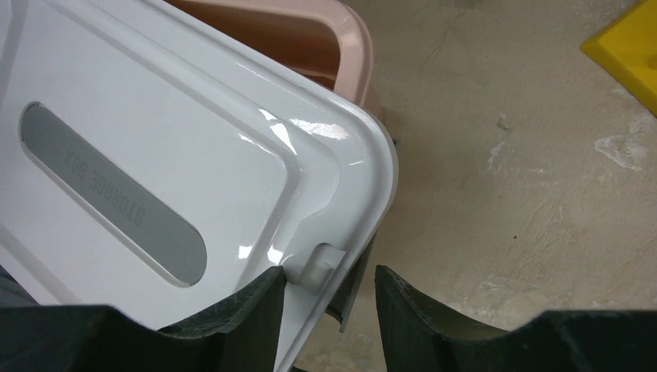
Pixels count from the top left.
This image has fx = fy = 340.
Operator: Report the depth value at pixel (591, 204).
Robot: about 9.4 inches
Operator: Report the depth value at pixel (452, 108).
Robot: about 10.7 inches
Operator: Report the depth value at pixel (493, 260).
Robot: about 10.5 inches
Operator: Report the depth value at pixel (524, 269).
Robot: about 10.1 inches
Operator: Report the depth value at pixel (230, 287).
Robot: about 6.5 inches
